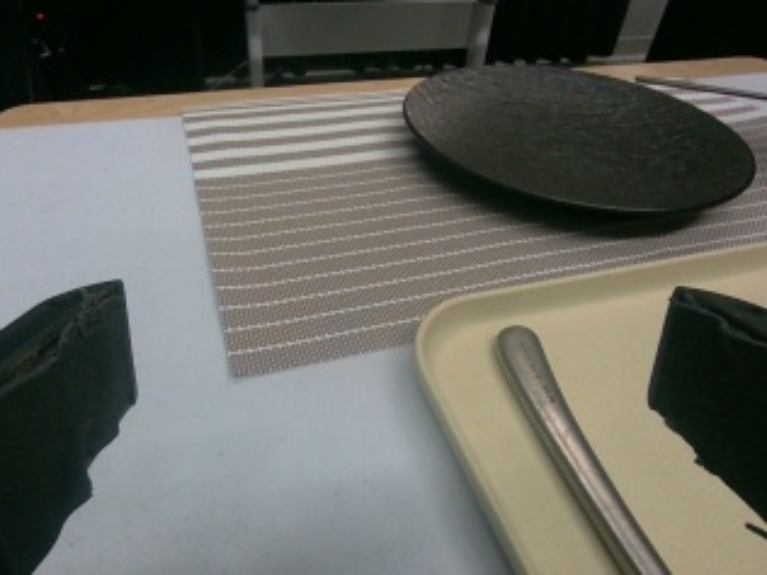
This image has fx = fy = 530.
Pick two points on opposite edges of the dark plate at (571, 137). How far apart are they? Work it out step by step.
Physical size ~ 20.2 cm
Edge pixels: (404, 104), (754, 174)
Apparent size = sqrt((754 - 404)**2 + (174 - 104)**2) = 357 px
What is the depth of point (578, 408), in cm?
18.8
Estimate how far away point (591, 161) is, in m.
0.325
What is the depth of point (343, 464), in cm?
17.1
